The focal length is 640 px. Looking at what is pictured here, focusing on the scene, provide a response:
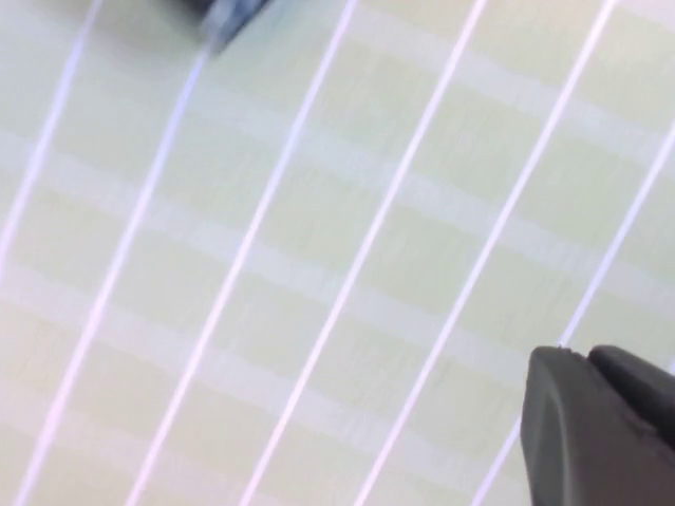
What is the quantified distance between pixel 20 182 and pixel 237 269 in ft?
0.30

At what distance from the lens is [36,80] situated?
0.795 feet

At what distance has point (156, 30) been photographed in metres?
0.24

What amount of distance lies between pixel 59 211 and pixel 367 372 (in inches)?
5.33

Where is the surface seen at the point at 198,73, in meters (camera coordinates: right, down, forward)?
(-0.052, -0.067, 0.238)

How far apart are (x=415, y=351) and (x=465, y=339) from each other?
0.02 metres

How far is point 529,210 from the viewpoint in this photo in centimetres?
23.6

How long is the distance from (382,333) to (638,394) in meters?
0.16

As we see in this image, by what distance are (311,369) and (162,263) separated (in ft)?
0.24

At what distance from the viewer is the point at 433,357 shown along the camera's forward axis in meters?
0.25

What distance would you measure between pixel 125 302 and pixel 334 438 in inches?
3.93

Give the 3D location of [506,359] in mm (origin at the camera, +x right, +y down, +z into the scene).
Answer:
(65, 41, 246)

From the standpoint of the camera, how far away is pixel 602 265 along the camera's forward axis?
0.24 meters

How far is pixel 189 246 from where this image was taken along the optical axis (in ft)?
0.81

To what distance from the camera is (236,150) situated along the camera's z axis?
0.24m

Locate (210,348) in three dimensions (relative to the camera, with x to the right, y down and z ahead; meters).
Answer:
(-0.051, 0.038, 0.255)

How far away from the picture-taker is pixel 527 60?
228 mm

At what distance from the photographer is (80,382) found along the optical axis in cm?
26.1
